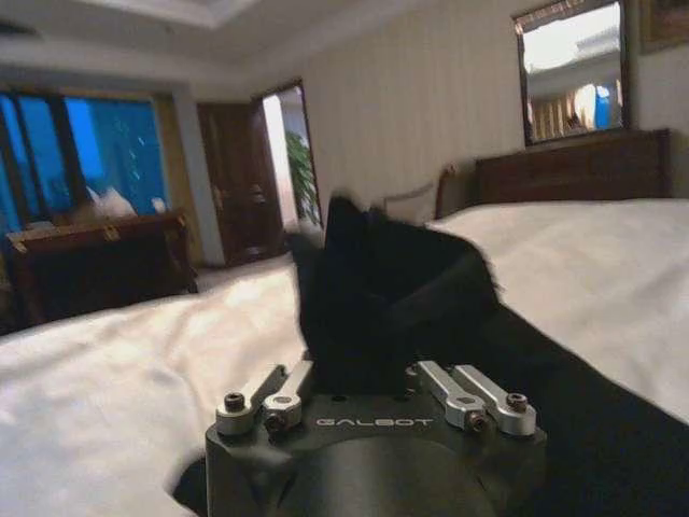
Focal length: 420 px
Operator: I want to know how far pixel (461, 193) is from the camera. In m, please. Format: JSON
Robot: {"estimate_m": 3.18}
Operator: Give me the depth of pixel (304, 166). In m, please. Format: JSON
Robot: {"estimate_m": 4.93}
Operator: Depth to pixel (419, 55), please. In m, please. Format: JSON
Robot: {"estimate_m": 3.63}
Operator: Let me know the depth of pixel (181, 25). In m, please. Format: JSON
Robot: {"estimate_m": 3.67}
Operator: How far from pixel (561, 198) is pixel (304, 166) in m? Format: JSON
Robot: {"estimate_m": 2.96}
Operator: What's the distance from my viewpoint to pixel (628, 259) in m? Format: JSON
Robot: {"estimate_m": 0.61}
Operator: Using depth, how far is pixel (461, 193) from pixel (628, 259) in m? Format: JSON
Robot: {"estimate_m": 2.66}
